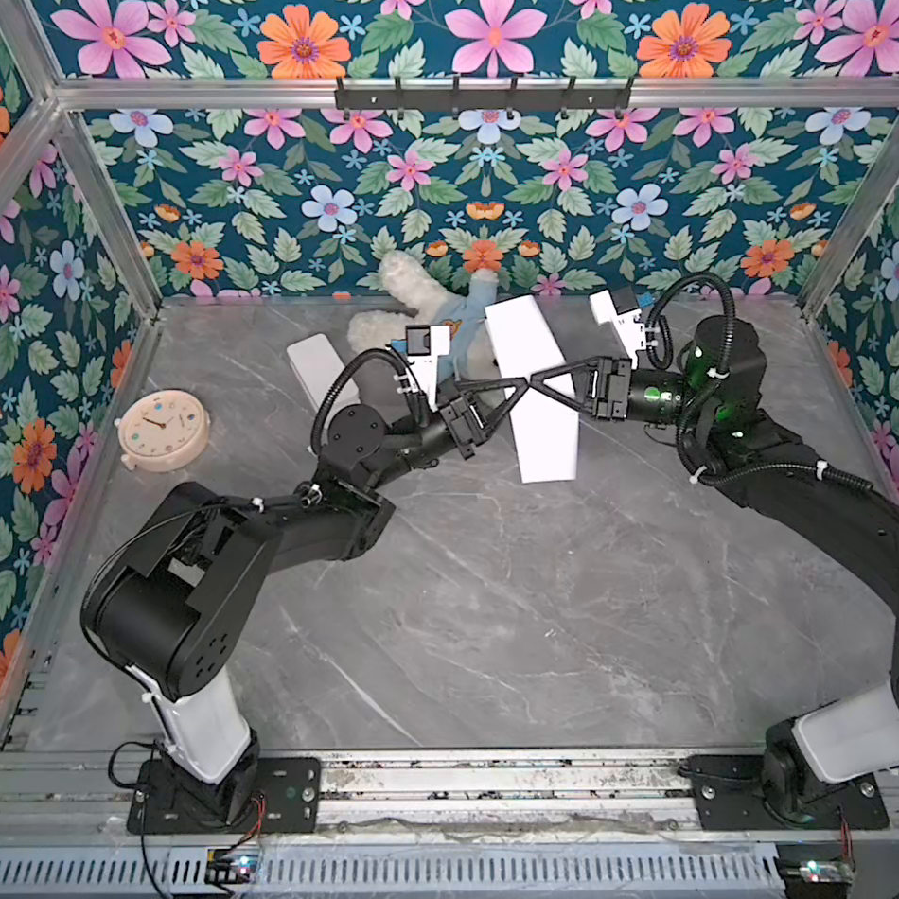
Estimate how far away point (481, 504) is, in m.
0.981
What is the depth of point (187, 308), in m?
1.240
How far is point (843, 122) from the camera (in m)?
0.999
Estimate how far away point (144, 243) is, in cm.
116.7
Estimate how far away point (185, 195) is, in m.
1.090
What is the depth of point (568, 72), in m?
0.942
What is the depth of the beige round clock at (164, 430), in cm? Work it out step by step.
Edge pixels: (116, 430), (212, 430)
Actual span ≈ 14.3 cm
Span in the image = 212 − 116 = 96 px
Focal length ≈ 690 px
Depth = focal length × actual span ÷ span in the image = 690 × 14.3 ÷ 96 = 102.8 cm
